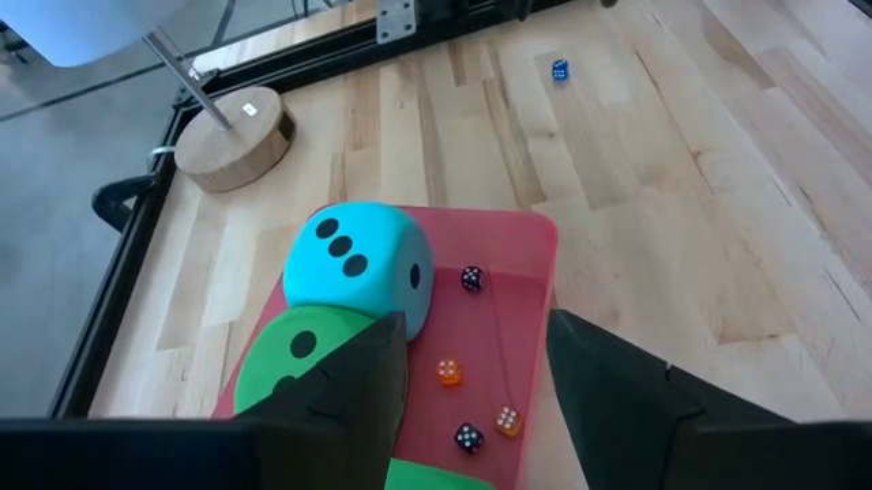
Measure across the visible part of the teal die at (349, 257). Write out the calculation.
Real span ≈ 10.0 cm
Edges: (295, 242), (432, 282)
Span in pixels = sqrt((432 - 295)^2 + (282 - 242)^2) = 143 px
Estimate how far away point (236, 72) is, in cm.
59.6
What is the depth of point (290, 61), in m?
0.589
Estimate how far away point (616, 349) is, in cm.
8.2
